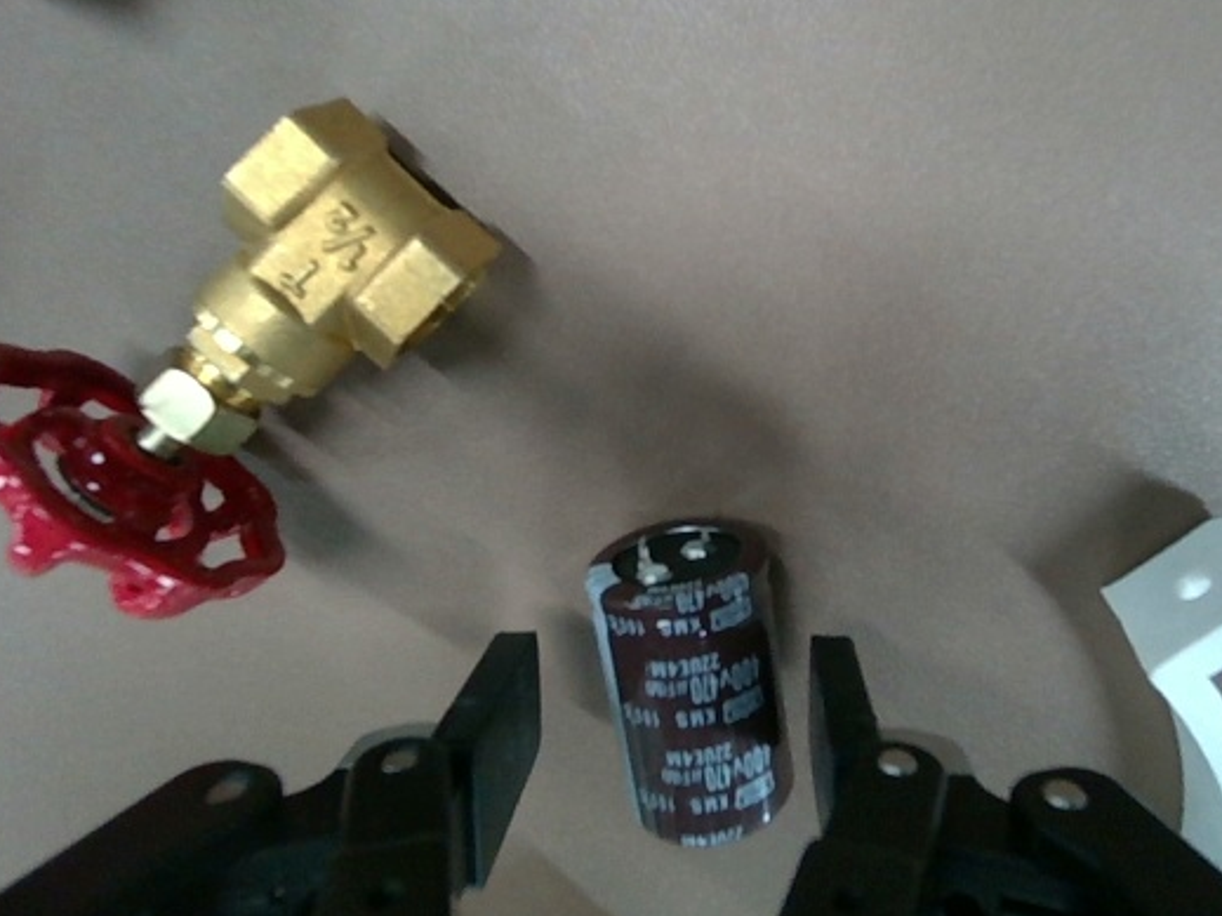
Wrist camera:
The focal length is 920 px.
Q1. What is the distance between the dark electrolytic capacitor at (693, 676) and the brass valve at (344, 279), measured point to point (inches)? Digits only.
A1. 3.1

Q2. How long does the dark electrolytic capacitor at (693, 676) measure from end to end (inches)? Digits only.
A2. 2.1

Q3. In the real world, how wide is the dark electrolytic capacitor at (693, 676) (inches)? Digits only.
A3. 1.1

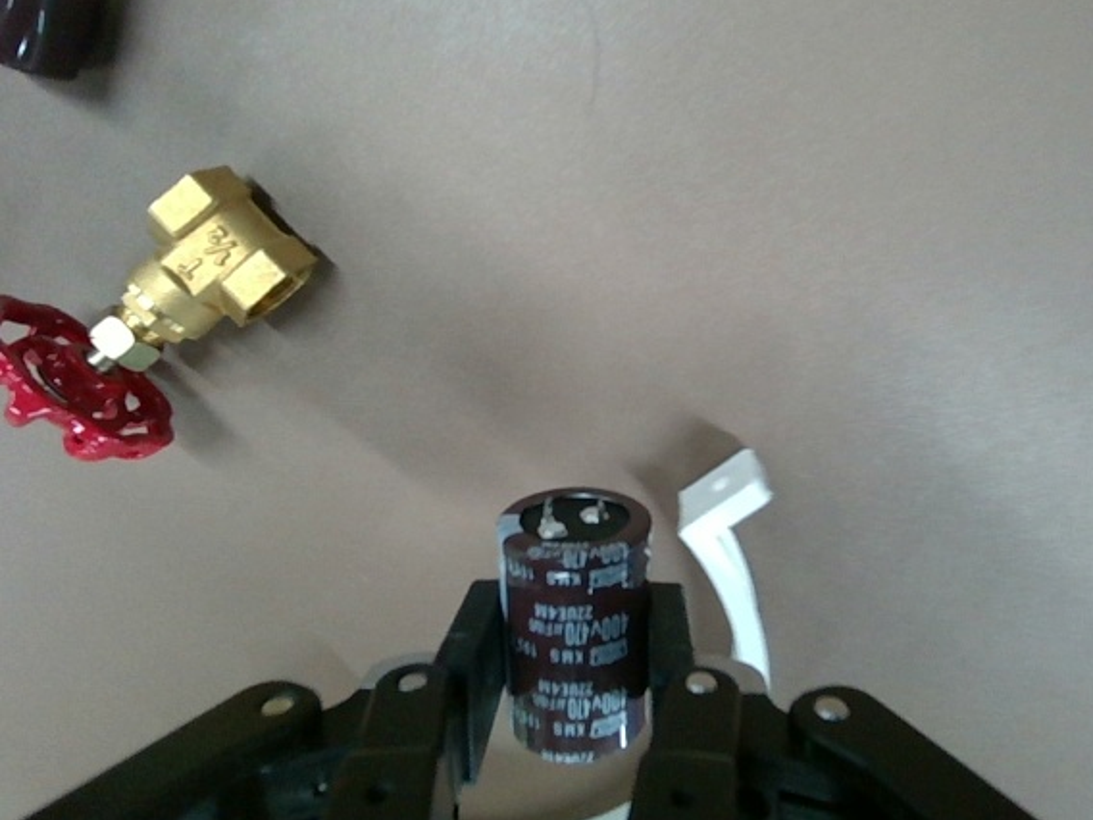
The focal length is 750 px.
Q4. What is the distance between the electrolytic capacitor at (572, 616) and the red handwheel at (79, 405), measured point to point (inches)? Digits only.
A4. 5.4

Q5. How long does the electrolytic capacitor at (572, 616) measure from end to end (inches)? Digits only.
A5. 2.1

Q6. In the real world, how wide is the electrolytic capacitor at (572, 616) (inches)? Digits only.
A6. 1.1

